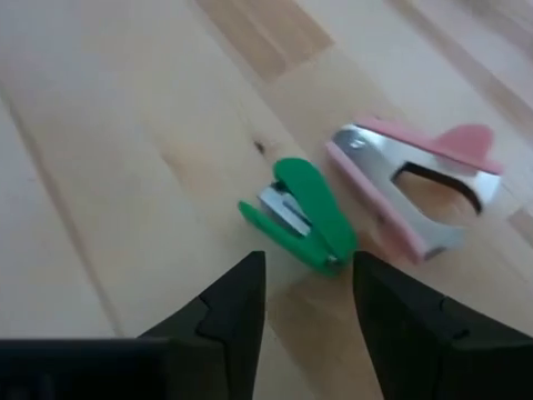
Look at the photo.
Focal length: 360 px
**As the camera sees it, on which side, left or right, is the small green stapler at (299, 213) free to be touched without a sideways swipe also catching the pink stapler remover at (391, 175)? Return JSON.**
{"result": "left"}

**If you tore the picture into two strips with a vertical tear separating the small green stapler at (299, 213) from the pink stapler remover at (391, 175), which strip would the small green stapler at (299, 213) be on, the left or right strip? Return JSON.**
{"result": "left"}

